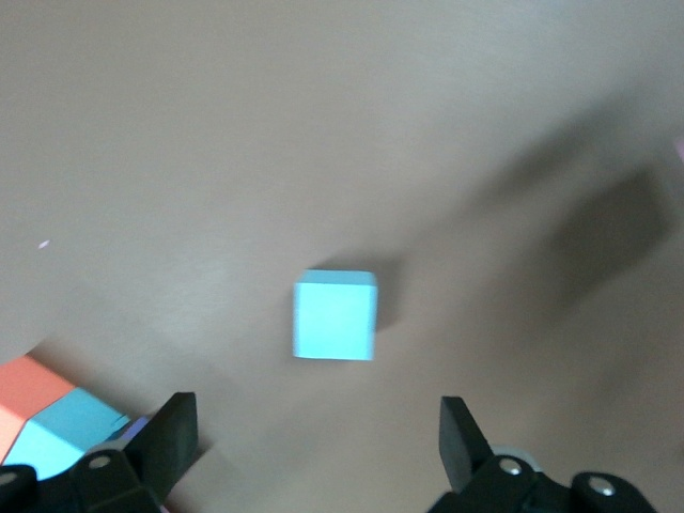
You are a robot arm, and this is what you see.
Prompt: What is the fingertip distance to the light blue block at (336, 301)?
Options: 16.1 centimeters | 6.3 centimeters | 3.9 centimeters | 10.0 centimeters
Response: 16.1 centimeters

